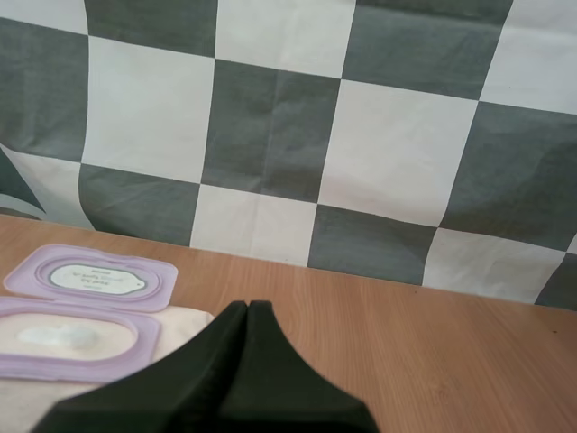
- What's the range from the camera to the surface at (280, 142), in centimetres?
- roughly 44.1 cm
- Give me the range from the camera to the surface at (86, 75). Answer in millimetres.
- roughly 428 mm
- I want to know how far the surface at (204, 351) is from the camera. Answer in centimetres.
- roughly 7.7 cm
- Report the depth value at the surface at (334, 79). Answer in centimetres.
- roughly 40.9 cm
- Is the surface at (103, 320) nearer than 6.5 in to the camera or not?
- no
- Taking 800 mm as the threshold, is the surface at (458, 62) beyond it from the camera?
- no
